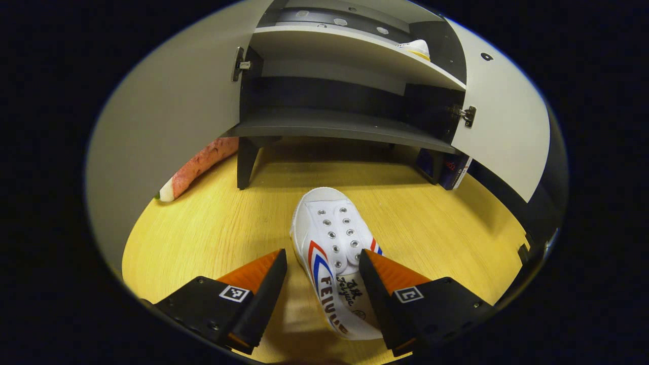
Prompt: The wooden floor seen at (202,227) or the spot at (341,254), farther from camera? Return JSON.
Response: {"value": "wooden floor seen at (202,227)"}

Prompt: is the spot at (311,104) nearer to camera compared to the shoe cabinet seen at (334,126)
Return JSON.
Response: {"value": false}

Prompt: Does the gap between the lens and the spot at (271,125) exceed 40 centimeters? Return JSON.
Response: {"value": false}

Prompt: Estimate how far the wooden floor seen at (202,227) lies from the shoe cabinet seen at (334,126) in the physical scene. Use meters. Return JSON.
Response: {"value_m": 0.260}

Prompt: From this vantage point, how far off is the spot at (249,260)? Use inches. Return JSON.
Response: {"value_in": 6.3}

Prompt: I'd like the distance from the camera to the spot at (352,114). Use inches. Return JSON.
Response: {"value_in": 14.5}

